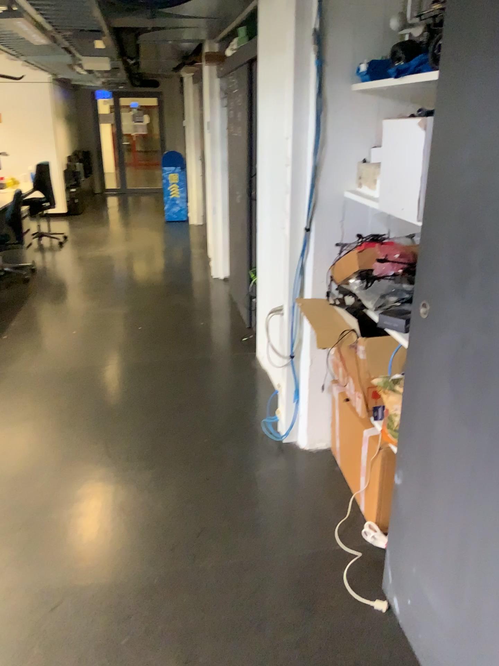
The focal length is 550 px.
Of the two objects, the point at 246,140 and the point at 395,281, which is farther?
the point at 246,140

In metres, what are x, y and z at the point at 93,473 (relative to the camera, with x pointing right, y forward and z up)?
(-0.72, 2.57, -0.69)

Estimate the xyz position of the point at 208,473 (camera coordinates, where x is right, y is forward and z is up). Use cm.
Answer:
(-19, 257, -69)

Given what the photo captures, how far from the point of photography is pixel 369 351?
202 centimetres

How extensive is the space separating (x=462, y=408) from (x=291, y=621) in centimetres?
99

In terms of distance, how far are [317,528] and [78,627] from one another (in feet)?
3.10

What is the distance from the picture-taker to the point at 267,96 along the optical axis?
2334 millimetres

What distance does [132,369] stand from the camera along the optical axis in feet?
12.0

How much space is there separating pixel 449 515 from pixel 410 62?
1342mm

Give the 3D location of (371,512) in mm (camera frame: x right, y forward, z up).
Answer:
(474, 2127, -718)

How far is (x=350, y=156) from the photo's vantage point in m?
2.27

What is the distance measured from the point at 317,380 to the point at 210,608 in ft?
3.72

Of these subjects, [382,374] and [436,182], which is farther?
[382,374]

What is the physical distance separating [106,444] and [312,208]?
1542 millimetres

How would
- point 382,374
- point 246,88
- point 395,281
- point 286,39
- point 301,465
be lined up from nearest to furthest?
1. point 382,374
2. point 395,281
3. point 286,39
4. point 301,465
5. point 246,88

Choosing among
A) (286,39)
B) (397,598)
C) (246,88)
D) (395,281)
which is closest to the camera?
(397,598)

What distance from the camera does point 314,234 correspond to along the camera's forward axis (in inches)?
94.8

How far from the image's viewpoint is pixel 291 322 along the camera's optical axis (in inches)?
102

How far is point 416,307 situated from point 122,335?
2981 mm

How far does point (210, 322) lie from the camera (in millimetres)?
4500

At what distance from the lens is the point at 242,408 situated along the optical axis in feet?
10.3

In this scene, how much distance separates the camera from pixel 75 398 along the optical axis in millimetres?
3279
